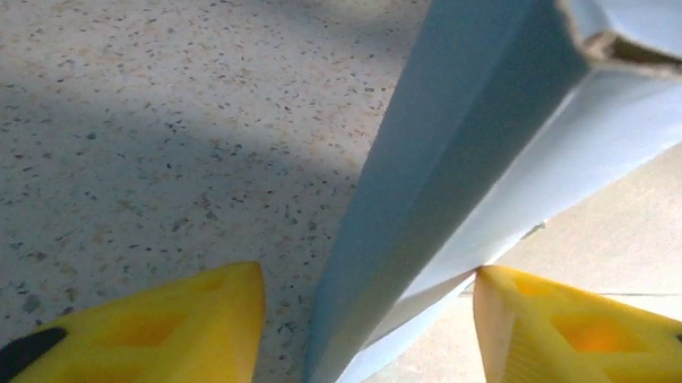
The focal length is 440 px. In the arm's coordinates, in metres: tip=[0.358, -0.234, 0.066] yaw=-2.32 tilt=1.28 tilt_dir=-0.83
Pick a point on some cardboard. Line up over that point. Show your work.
Cardboard: at (567, 60)
Going straight down, the gripper lands at: (367, 288)
Gap right in the image ≈ -0.001 m
Gap up in the image ≈ -0.014 m (measured in the arm's xy plane; from this camera angle, the point appears above the landing spot)
Image right, in the arm's axes = (cos(yaw), sin(yaw)) = (cos(-2.32), sin(-2.32)) = (-0.681, -0.732)
Image up, in the arm's axes = (-sin(yaw), cos(yaw)) = (0.732, -0.681)
Move = gap right × image right + gap up × image up = -0.001 × (-0.681, -0.732) + (-0.014) × (0.732, -0.681) = (-0.010, 0.010) m
New position = tip + move = (0.358, -0.234) + (-0.010, 0.010) = (0.348, -0.224) m
Distance to move = √((-0.010)² + 0.010²) = 0.014 m
Already lined up (within 0.02 m)? 0.014 < 0.02, so yes
